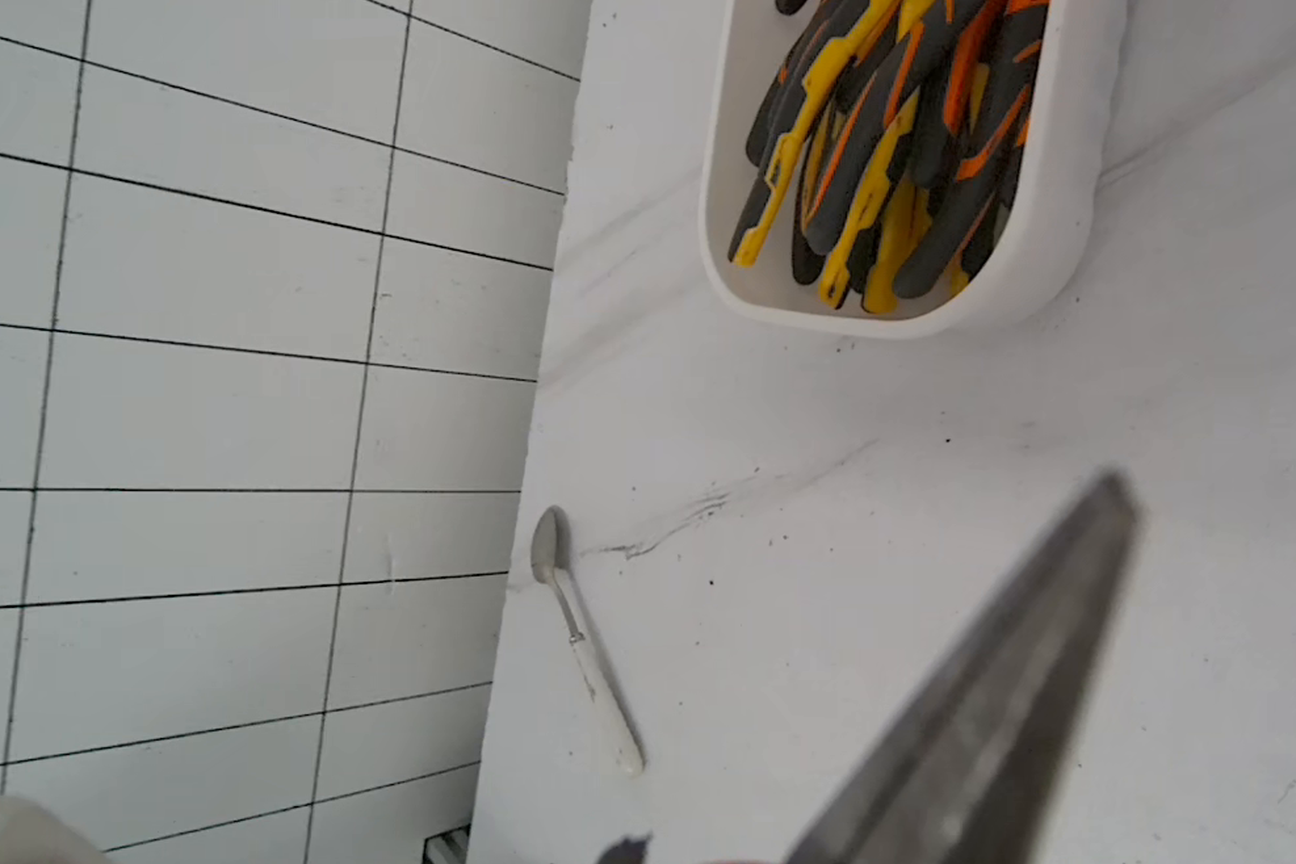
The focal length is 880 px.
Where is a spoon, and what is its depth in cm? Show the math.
Pixel: (553, 574)
Endpoints: (540, 517), (622, 769)
Size in pixels = sqrt((622 - 540)^2 + (769 - 517)^2) = 265 px
Physical size ≈ 15.8 cm
Depth = focal length * physical size / size in pixels = 880 * 15.8 / 265 = 52.5 cm
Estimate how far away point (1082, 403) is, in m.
0.320
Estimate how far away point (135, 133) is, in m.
0.501
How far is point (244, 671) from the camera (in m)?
0.571
